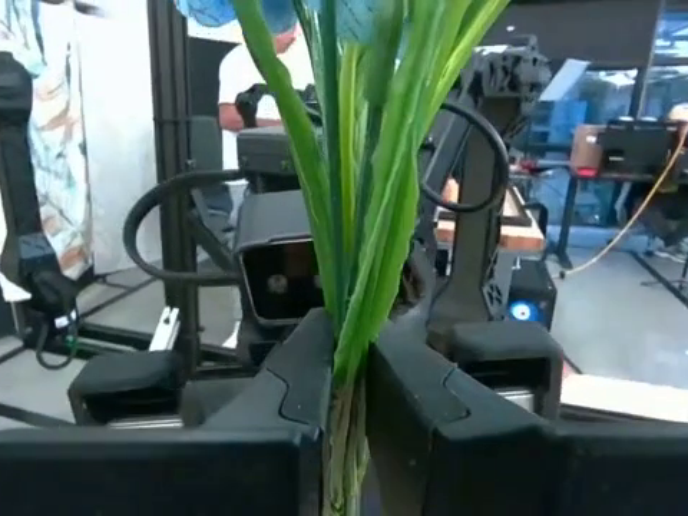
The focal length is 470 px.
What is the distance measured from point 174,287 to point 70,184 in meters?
2.573

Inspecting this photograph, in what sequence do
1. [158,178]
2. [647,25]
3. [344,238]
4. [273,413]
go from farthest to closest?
[647,25], [158,178], [344,238], [273,413]

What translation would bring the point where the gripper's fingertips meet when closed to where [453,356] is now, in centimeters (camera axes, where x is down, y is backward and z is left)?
(1.8, -6.4, -3.8)

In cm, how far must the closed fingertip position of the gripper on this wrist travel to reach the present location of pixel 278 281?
7.8

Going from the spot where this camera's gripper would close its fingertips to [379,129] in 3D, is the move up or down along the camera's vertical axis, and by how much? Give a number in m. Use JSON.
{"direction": "up", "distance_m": 0.041}

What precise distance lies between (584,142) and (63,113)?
11.341ft

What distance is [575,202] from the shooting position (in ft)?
12.148

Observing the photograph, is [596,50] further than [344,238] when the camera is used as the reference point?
Yes

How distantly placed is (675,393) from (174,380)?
0.710m

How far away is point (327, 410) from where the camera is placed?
7.0cm

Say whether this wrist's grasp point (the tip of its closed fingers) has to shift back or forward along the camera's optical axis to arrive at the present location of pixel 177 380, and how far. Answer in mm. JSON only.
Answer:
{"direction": "forward", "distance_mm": 67}

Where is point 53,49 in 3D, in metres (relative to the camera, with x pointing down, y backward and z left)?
(-1.125, -2.366, 1.564)

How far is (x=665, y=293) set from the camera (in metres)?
3.338

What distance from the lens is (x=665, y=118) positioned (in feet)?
11.364

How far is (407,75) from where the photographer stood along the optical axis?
3.24 inches

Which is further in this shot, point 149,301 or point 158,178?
point 149,301

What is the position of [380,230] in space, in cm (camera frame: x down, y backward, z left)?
(-0.5, -8.8, -0.7)

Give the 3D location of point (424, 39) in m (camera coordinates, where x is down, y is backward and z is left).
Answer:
(-0.038, -0.081, -0.014)

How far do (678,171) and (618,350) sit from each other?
1669 millimetres

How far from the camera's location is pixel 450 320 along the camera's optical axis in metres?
0.503

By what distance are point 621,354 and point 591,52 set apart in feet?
8.255

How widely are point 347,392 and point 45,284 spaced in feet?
2.354

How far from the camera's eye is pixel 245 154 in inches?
9.06

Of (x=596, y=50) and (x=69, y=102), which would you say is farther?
(x=596, y=50)

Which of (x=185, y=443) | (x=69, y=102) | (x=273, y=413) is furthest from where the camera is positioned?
(x=69, y=102)

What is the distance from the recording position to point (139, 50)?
292.2cm

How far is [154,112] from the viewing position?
20.71 inches
